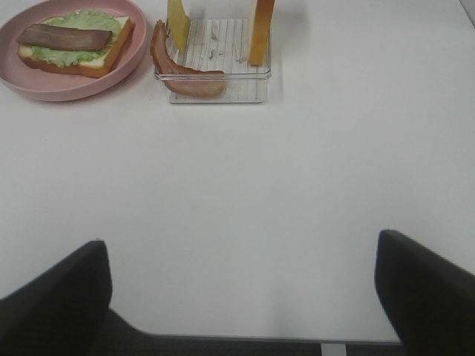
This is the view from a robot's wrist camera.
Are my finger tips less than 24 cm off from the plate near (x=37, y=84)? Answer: no
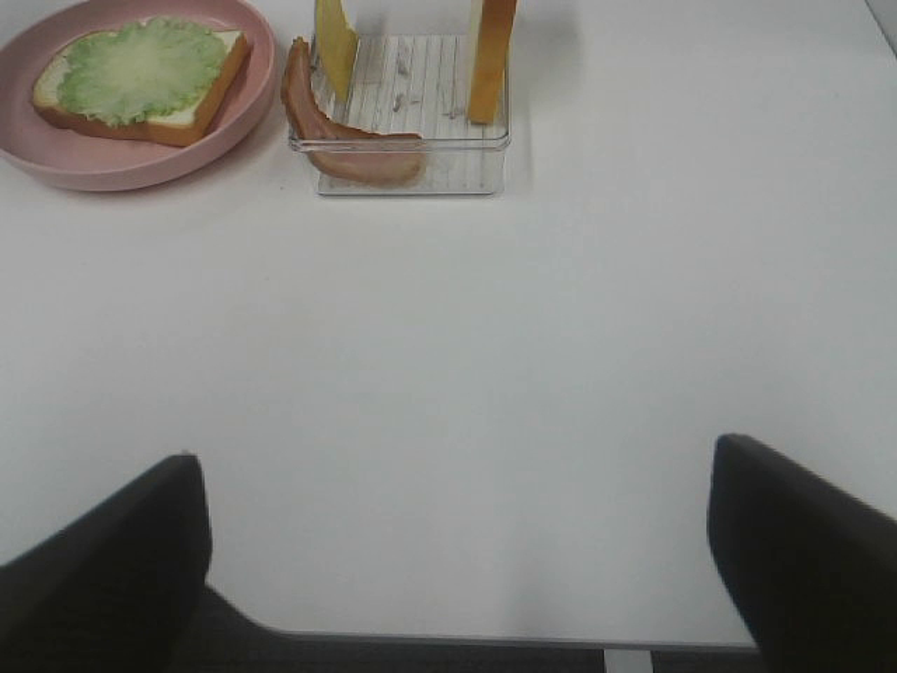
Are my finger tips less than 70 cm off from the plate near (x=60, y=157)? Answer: yes
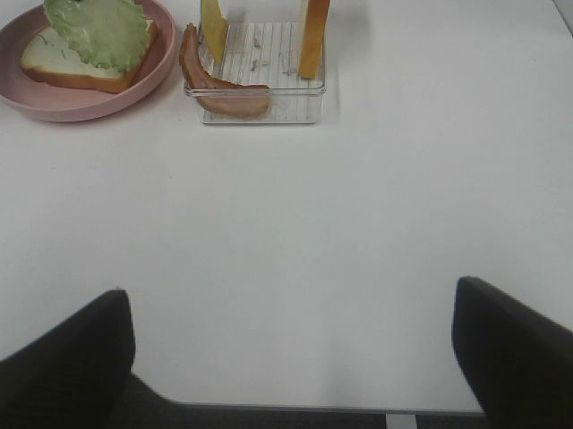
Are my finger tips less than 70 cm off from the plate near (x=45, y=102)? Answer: yes
